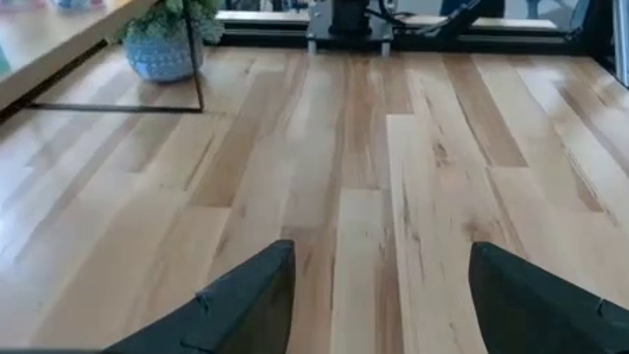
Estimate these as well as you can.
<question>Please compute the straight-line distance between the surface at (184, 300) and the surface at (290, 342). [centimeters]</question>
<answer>7.7</answer>
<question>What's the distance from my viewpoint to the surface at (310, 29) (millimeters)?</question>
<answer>676</answer>
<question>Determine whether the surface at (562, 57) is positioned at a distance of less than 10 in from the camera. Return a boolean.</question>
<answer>False</answer>
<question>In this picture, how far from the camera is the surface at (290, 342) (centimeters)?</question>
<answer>26.6</answer>
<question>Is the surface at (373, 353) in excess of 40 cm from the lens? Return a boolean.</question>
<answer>False</answer>
